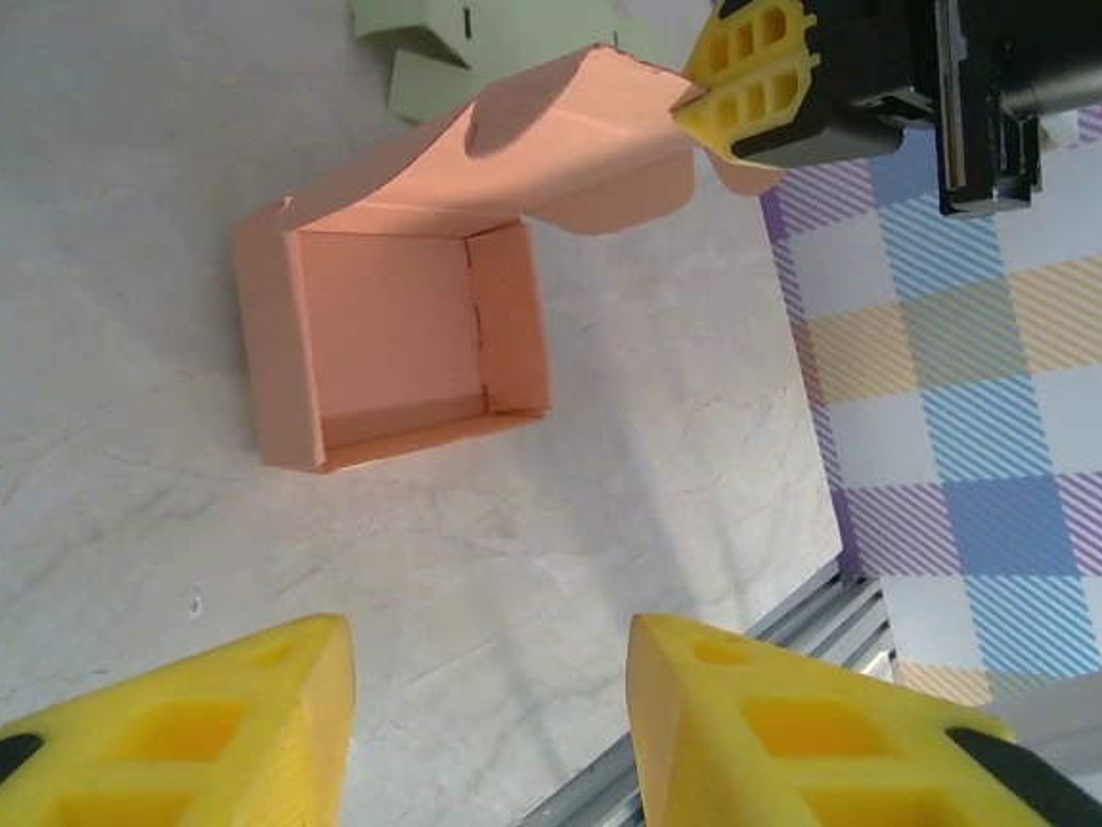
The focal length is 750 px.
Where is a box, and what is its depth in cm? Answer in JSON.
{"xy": [395, 339], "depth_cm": 37.7}
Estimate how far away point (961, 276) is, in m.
0.67
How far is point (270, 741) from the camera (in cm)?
6.2
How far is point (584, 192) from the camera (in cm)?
33.9
